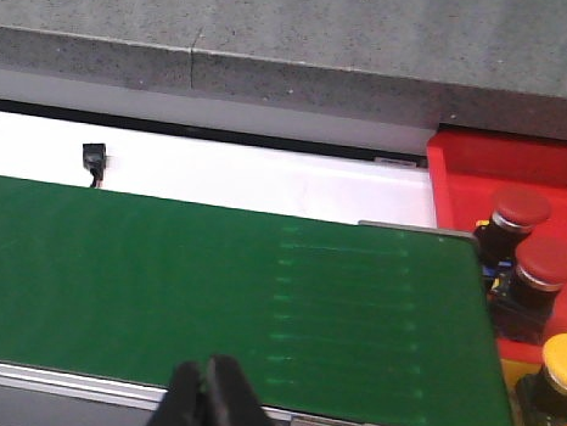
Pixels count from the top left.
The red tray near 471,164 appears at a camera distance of 54.4 centimeters.
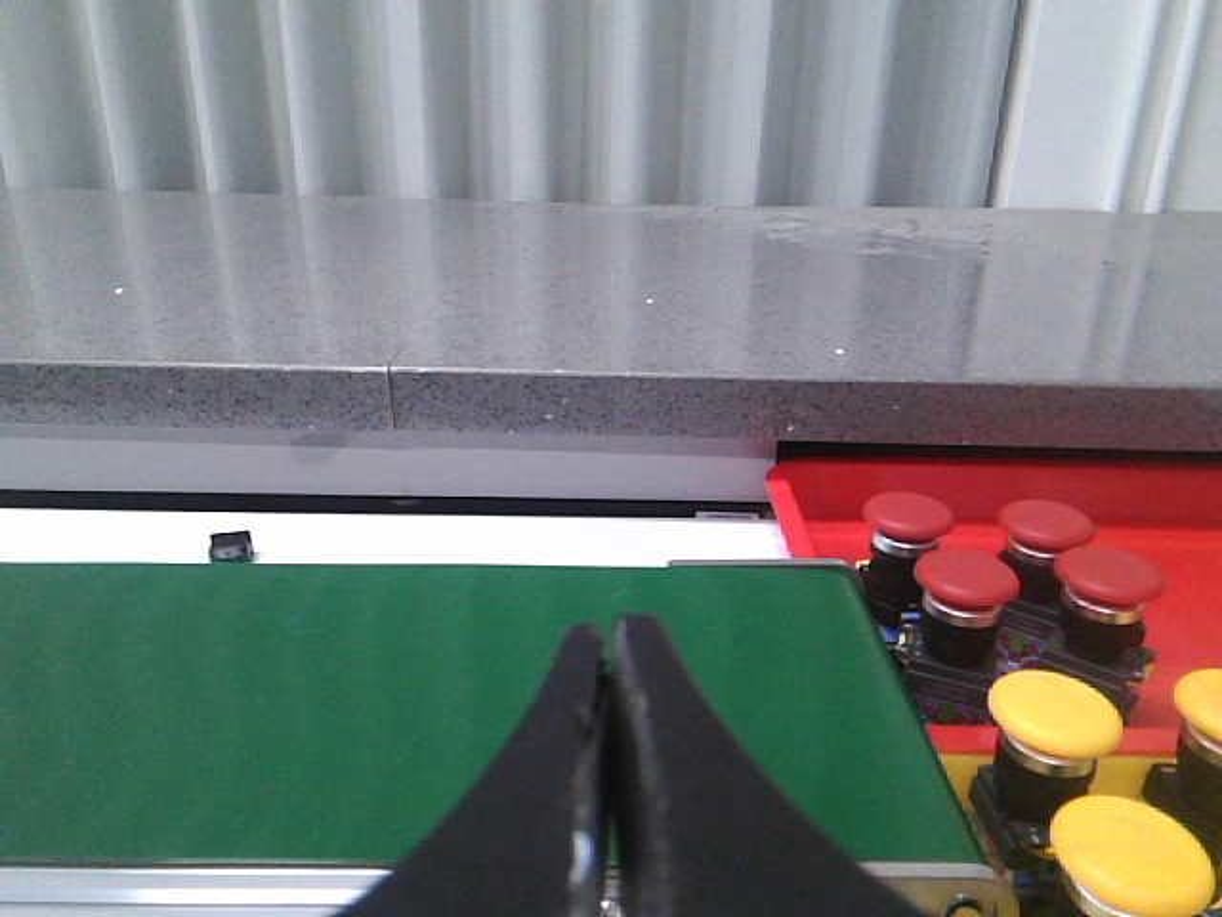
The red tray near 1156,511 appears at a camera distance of 54.4 centimeters.
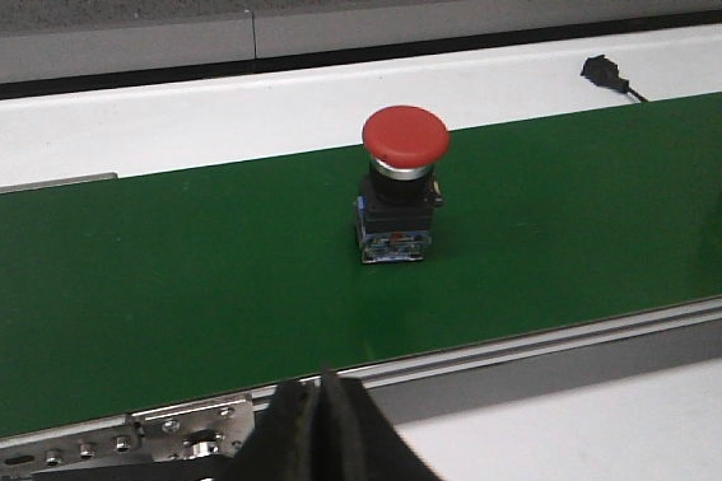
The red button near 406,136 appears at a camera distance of 26.3 centimeters.
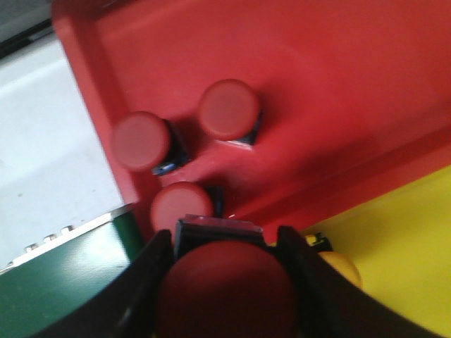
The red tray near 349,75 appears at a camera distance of 28.1 centimeters.
